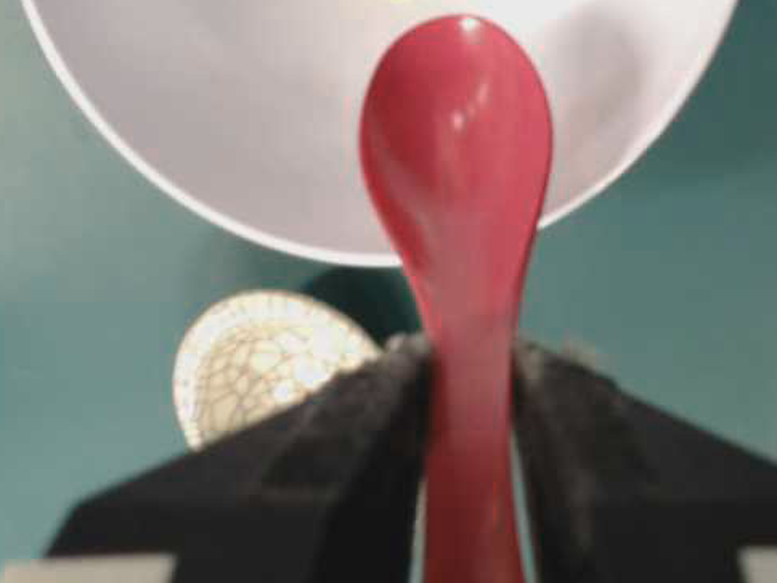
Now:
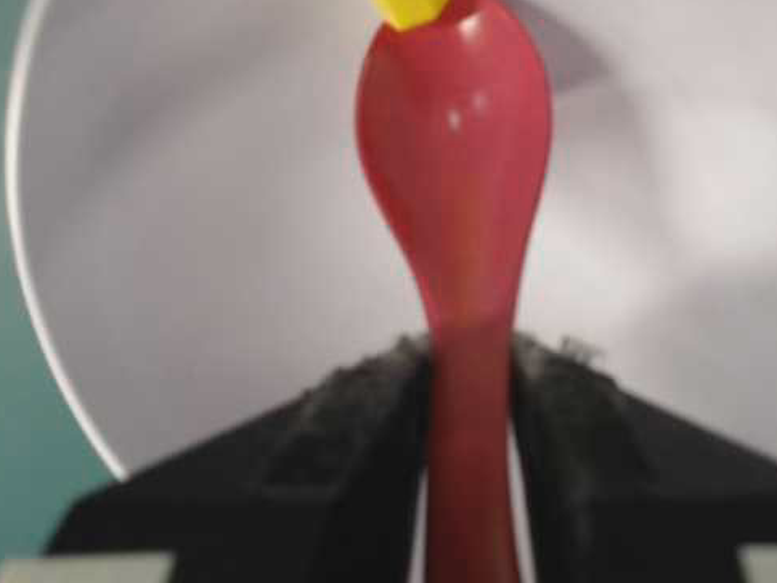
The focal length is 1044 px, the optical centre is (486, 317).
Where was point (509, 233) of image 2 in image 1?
moved
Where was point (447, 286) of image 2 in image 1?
moved
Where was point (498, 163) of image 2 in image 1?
moved
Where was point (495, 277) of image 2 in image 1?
moved
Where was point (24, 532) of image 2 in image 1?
[43, 200]
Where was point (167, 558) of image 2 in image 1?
on the gripper
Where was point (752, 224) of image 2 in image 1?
out of view
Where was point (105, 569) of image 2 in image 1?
on the gripper
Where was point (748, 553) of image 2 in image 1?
on the gripper
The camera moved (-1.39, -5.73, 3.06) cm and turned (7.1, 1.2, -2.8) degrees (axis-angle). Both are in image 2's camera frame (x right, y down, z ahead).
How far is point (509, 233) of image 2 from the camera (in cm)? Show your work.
Same point in image 1: it moved, so can't triangulate
Depth: about 17.3 cm
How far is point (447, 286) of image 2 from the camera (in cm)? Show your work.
Same point in image 1: it moved, so can't triangulate
Depth: about 17.0 cm
